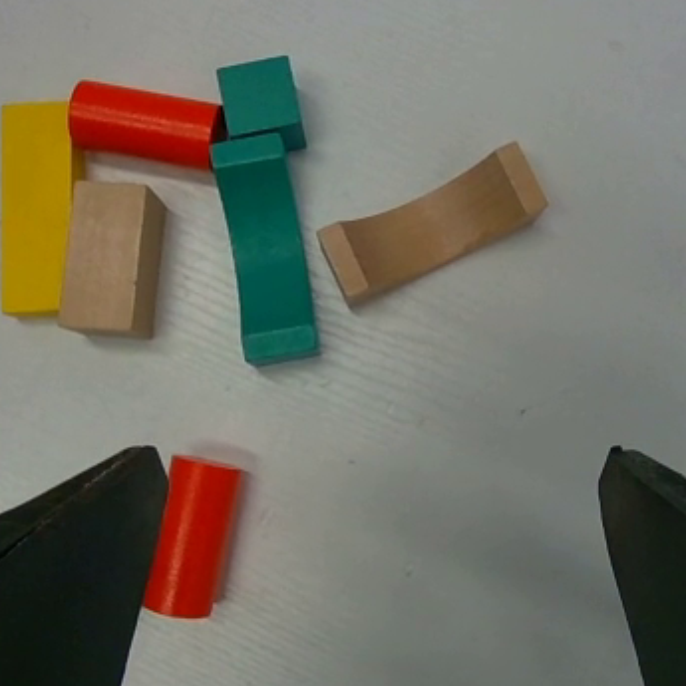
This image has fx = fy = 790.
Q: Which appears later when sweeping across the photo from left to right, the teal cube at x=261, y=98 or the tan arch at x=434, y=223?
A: The tan arch.
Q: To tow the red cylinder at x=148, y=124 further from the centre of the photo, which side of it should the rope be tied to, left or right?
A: Left.
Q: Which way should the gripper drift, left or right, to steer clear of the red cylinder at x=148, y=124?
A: Right.
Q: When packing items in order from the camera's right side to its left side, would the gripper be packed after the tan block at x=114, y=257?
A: No.
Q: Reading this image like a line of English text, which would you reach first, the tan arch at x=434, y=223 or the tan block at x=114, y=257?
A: The tan block.
